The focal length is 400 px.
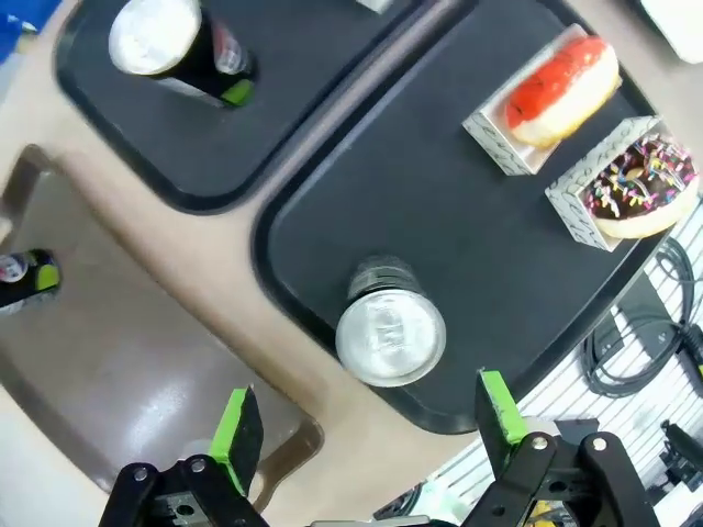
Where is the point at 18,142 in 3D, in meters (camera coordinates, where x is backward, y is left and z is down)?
(-0.288, 0.340, -0.130)

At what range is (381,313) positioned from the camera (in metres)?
0.19

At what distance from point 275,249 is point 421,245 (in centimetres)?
11.2

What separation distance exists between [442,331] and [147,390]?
0.29 metres

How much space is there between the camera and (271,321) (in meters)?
0.32

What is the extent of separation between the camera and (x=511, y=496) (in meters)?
0.07

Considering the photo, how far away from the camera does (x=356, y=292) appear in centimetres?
21.4

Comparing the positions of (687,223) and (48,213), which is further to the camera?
(687,223)

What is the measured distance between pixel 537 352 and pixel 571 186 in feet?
0.48

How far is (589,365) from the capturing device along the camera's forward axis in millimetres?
454

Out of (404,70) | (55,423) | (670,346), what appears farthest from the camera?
(670,346)

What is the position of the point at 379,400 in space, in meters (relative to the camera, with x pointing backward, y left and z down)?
(-0.329, -0.024, 0.112)

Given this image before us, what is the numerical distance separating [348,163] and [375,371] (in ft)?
0.52

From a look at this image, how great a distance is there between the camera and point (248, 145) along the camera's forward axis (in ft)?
0.94

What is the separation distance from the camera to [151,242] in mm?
306

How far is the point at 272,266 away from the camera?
1.005 feet

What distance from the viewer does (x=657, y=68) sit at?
0.25 metres

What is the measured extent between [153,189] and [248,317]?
5.19 inches

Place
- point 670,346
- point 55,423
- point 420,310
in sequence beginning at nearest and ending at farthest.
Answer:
point 420,310
point 55,423
point 670,346

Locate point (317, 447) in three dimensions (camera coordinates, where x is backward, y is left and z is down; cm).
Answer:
(-32.0, 2.9, 15.4)

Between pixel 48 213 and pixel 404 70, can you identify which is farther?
pixel 48 213

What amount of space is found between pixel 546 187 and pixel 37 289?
44.4cm

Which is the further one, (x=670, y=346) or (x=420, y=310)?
(x=670, y=346)
